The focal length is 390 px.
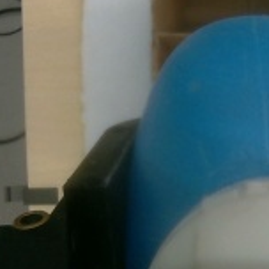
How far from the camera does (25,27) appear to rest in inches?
20.08

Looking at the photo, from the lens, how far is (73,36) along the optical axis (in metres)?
0.49

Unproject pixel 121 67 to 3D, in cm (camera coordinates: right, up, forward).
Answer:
(-1.3, 7.7, 46.0)

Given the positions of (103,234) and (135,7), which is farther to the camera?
(135,7)

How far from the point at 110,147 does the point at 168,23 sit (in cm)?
26.0

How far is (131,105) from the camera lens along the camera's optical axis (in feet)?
1.50

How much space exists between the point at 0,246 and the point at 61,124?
0.43 meters

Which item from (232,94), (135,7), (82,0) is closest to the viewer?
(232,94)

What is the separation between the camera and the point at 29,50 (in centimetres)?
50.8

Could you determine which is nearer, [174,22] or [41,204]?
[174,22]

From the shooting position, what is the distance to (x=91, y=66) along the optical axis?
0.47 m

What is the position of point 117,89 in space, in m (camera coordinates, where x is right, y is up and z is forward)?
(-0.017, 0.053, 0.461)

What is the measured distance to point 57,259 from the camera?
0.07 meters

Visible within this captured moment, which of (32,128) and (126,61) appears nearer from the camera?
(126,61)

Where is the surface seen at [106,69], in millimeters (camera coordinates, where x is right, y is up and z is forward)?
(-30, 76, 465)

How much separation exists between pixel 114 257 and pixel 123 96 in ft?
1.26

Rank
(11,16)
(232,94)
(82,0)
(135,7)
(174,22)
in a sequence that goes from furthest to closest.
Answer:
1. (11,16)
2. (82,0)
3. (135,7)
4. (174,22)
5. (232,94)

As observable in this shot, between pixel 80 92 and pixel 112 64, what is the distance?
2.13 inches

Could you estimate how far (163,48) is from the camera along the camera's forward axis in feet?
0.94

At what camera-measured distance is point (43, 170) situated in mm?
503

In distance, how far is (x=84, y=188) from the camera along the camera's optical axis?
0.254ft

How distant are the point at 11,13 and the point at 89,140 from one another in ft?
2.95

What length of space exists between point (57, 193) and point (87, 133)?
0.280ft
